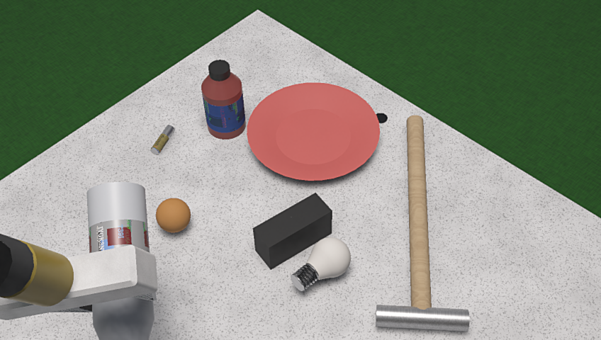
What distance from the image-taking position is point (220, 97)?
42.15 inches

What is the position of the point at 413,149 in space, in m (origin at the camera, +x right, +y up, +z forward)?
(0.160, 0.030, 1.085)

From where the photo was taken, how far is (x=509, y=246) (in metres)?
1.007

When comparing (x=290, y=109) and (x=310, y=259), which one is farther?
(x=290, y=109)

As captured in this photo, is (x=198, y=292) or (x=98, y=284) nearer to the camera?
(x=98, y=284)

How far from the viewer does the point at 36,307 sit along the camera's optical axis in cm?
66.3

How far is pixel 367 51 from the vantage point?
221.6 cm

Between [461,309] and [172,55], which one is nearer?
[461,309]

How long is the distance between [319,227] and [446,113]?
1143mm

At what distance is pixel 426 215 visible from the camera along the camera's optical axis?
1.015 m

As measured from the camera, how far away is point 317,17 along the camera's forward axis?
2317 mm

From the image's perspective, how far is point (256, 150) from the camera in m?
1.097

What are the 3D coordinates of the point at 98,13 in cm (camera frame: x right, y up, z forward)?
(-61.7, 48.1, 234.7)

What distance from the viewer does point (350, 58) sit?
219.8 cm

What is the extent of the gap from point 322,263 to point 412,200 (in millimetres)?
166

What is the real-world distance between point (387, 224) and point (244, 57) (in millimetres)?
396

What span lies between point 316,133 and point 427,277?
29.4cm
